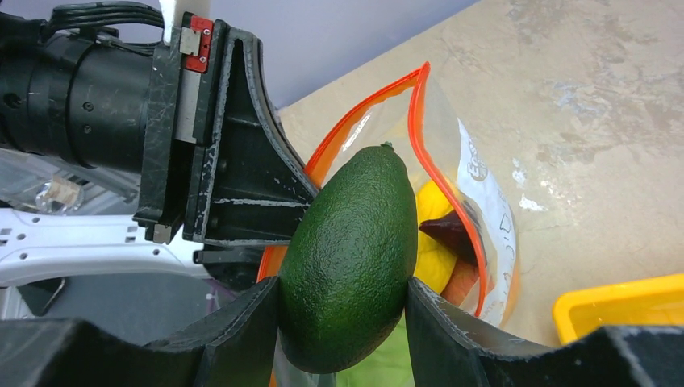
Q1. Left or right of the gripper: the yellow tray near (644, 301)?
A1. right

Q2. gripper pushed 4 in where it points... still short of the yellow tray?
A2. no

